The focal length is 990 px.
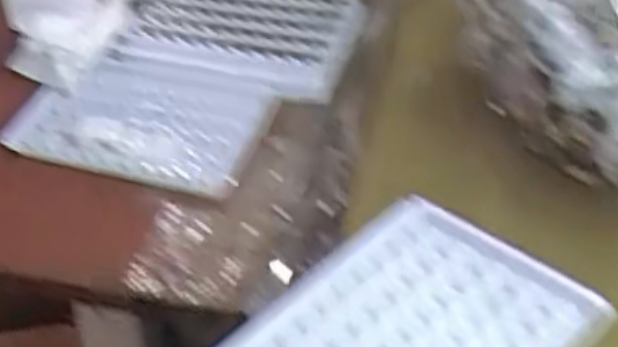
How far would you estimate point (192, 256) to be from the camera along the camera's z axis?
467 millimetres

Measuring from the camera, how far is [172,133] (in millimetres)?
545

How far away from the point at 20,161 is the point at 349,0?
8.89 inches

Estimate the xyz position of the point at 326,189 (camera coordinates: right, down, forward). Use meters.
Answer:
(0.008, 0.008, 0.486)

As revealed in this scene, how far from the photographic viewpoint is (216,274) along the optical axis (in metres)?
0.458

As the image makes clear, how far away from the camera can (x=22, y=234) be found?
0.469m

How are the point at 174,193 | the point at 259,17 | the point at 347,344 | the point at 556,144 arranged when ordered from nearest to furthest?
1. the point at 347,344
2. the point at 556,144
3. the point at 174,193
4. the point at 259,17

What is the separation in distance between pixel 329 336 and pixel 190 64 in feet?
0.808

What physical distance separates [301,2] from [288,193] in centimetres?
16.1

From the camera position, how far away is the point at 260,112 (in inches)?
21.69

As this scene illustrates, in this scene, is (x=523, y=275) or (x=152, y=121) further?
(x=152, y=121)

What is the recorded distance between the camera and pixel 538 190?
46.1 centimetres

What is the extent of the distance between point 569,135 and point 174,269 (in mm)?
186

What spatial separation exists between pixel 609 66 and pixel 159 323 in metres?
0.387

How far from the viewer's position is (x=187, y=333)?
674mm

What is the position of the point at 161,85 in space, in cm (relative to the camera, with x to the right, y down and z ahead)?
(-8.5, -5.0, 56.5)

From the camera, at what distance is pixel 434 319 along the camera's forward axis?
15.05 inches

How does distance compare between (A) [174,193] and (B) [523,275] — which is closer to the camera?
(B) [523,275]

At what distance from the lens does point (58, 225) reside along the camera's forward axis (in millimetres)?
477

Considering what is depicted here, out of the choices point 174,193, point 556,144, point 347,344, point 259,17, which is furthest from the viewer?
point 259,17

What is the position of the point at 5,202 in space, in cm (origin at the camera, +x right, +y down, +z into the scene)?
(-15.4, 1.5, 49.3)

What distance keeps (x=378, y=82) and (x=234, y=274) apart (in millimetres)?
136

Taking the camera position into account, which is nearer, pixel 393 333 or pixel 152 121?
pixel 393 333
